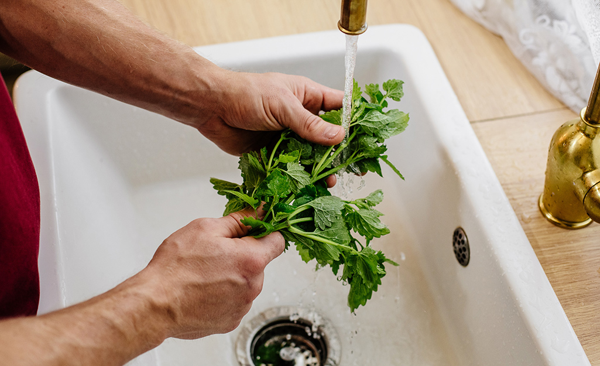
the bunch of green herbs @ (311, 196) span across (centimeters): 15.2
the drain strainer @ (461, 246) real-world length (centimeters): 4.3
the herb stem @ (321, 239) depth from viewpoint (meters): 0.735
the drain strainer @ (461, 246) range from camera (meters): 0.834
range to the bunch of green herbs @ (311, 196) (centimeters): 75.6
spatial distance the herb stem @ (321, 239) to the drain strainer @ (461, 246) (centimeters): 18.4
